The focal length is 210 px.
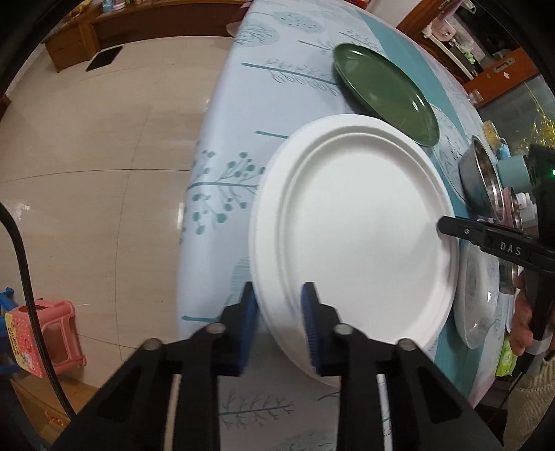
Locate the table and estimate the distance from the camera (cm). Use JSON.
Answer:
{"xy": [250, 114], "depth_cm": 14.8}

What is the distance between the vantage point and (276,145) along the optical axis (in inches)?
5.88

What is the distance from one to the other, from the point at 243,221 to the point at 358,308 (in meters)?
0.10

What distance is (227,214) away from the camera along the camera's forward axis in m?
0.13

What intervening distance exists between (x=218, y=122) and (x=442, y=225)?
8.90 inches

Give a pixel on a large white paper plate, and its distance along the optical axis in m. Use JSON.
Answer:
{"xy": [358, 225], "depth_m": 0.151}

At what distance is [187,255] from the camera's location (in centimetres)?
12.2

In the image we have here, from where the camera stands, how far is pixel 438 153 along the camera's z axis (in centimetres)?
22.3

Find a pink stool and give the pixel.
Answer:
(56,333)

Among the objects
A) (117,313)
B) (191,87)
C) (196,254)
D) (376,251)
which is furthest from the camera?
(191,87)

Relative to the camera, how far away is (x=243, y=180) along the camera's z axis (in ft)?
0.45

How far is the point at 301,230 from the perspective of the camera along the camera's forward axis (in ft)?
0.45

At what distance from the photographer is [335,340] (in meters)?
0.07

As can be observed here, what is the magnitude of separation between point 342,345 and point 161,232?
887 millimetres

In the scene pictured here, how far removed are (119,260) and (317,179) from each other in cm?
91.9

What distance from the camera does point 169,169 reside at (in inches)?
33.18

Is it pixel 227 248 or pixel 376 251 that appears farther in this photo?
pixel 376 251

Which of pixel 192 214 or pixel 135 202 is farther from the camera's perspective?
pixel 135 202

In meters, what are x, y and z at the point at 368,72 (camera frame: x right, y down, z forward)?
(0.122, -0.215, 0.202)

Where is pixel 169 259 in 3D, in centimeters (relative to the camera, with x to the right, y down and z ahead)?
(-43.9, 10.0, 79.2)
